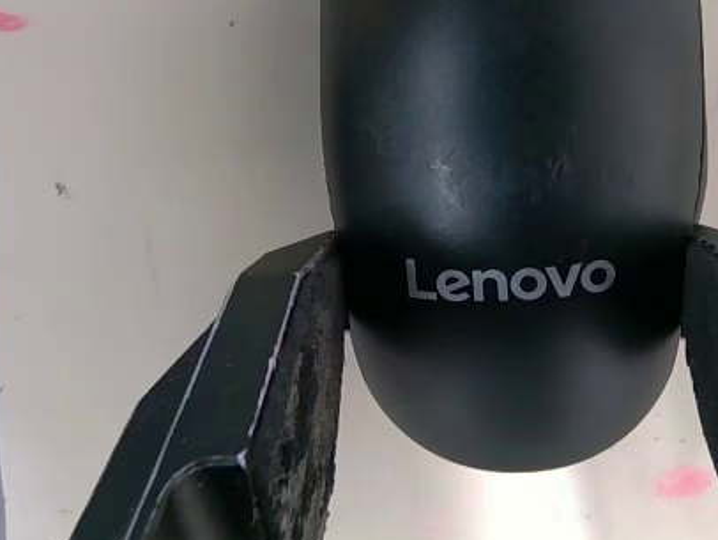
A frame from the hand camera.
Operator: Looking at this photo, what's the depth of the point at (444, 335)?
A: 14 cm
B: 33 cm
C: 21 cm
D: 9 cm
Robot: D: 9 cm
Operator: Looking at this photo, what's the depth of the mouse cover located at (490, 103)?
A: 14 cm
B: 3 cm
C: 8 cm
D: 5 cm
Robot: C: 8 cm
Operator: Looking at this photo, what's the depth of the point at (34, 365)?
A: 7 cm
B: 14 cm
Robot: B: 14 cm
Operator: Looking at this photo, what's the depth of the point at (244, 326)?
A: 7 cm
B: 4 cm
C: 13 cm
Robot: A: 7 cm
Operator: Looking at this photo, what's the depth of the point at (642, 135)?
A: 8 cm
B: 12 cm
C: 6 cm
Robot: A: 8 cm
